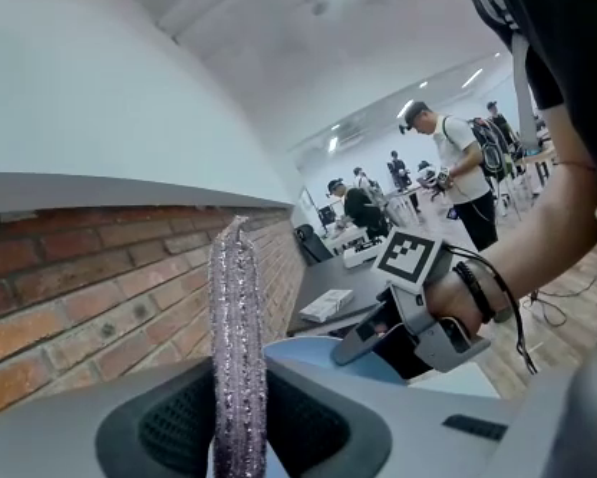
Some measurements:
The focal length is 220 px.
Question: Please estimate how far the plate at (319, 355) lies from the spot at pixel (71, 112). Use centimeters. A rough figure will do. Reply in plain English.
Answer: The plate at (319, 355) and the spot at pixel (71, 112) are 55 cm apart.

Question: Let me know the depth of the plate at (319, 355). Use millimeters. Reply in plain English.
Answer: The distance between the lens and the plate at (319, 355) is 295 mm.

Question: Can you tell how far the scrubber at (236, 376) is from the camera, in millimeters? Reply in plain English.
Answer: The scrubber at (236, 376) sits 76 mm from the camera.

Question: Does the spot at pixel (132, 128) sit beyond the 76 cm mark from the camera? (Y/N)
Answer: N

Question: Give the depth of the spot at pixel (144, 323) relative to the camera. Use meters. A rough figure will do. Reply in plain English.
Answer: From the viewpoint of this photo, the spot at pixel (144, 323) is 0.34 m away.

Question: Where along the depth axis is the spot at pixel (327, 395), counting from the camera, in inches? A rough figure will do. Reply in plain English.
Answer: The range from the camera to the spot at pixel (327, 395) is 3 in.

